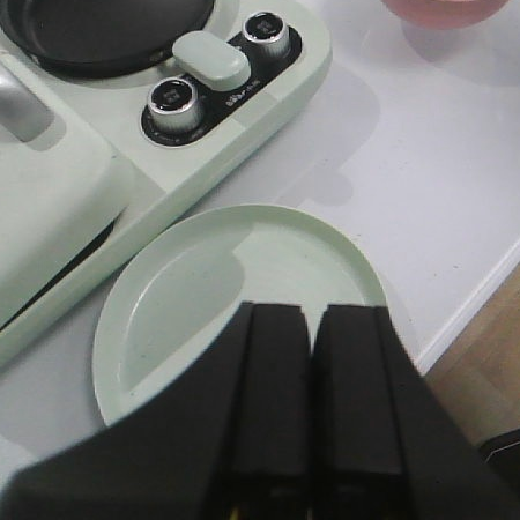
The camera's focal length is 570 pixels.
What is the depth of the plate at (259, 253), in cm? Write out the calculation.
Physical span: about 17.1 cm
Edge pixels: (94, 343), (345, 237)
Span in pixels = sqrt((345 - 94)^2 + (343 - 237)^2) = 272 px
Distance = focal length * physical span / span in pixels = 570 * 17.1 / 272 = 35.8 cm
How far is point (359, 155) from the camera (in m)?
0.44
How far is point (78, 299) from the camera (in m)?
0.35
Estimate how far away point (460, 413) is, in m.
1.12
